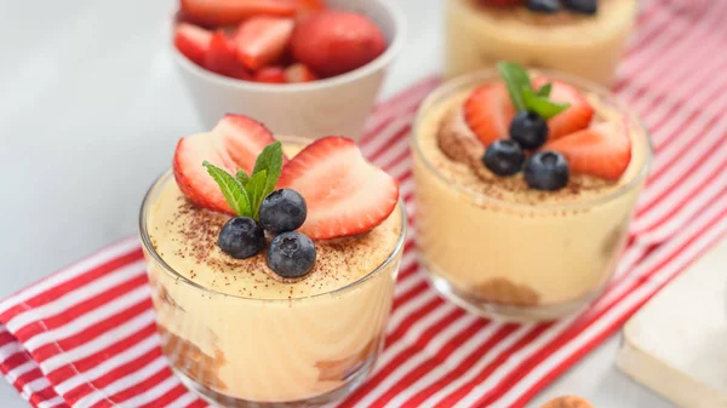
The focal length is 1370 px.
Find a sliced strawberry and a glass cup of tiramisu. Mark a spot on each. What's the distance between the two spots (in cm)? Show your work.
Sliced strawberry: pixel (339, 189), depth ≈ 44.7 cm
Glass cup of tiramisu: pixel (524, 189), depth ≈ 48.3 cm
Difference in the image plane ≈ 6.4 cm
Depth difference = 48.3 - 44.7 = 3.6 cm
Distance = sqrt(difference in the image plane^2 + depth difference^2) = sqrt(6.4^2 + 3.6^2) = 7.3 cm
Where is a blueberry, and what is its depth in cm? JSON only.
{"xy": [291, 254], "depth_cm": 42.0}
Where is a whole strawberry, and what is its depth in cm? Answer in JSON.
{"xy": [337, 41], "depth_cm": 53.6}
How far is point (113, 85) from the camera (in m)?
0.613
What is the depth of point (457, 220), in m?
0.490
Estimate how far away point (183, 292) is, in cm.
42.6
